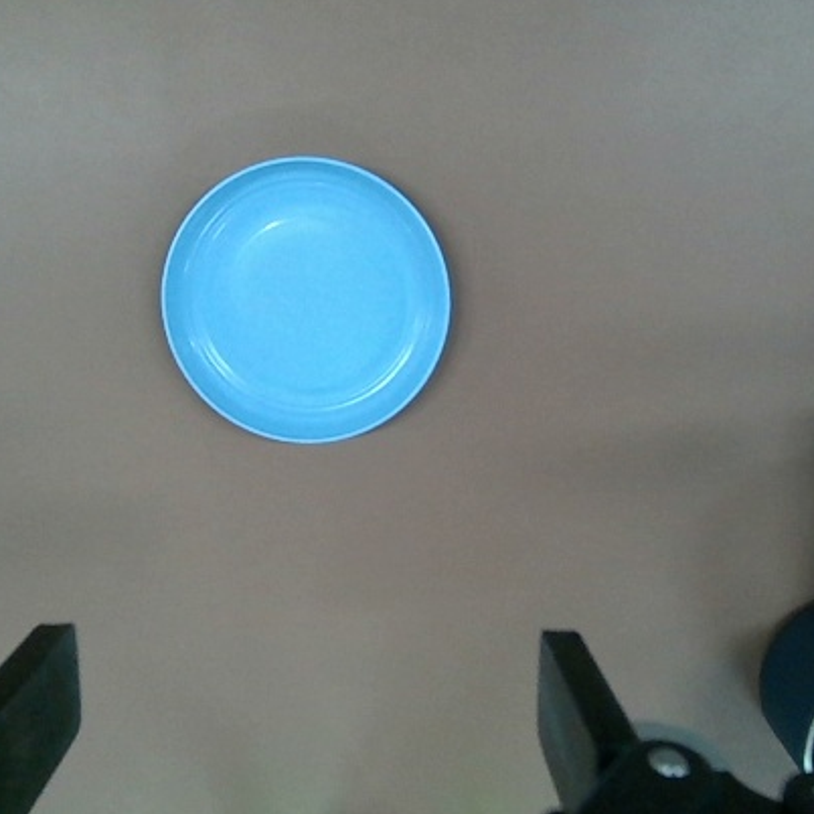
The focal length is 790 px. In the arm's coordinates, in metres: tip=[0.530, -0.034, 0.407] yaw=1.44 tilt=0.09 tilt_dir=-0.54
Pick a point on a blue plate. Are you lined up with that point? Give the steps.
Blue plate: pixel (306, 300)
Going straight down, the gripper lands at: (366, 335)
Offset right in the image ≈ -0.042 m
Offset up in the image ≈ 0.025 m
Image right, in the arm's axes = (cos(yaw), sin(yaw)) = (cos(1.44), sin(1.44)) = (0.130, 0.991)
Image up, in the arm's axes = (-sin(yaw), cos(yaw)) = (-0.991, 0.130)
Move = offset right × image right + offset up × image up = -0.042 × (0.130, 0.991) + 0.025 × (-0.991, 0.130) = (-0.030, -0.038) m
New position = tip + move = (0.530, -0.034) + (-0.030, -0.038) = (0.500, -0.072) m
Length of the move = √((-0.030)² + (-0.038)²) = 0.048 m
Lined up (within 0.02 m)? 0.048 ≥ 0.02, so no
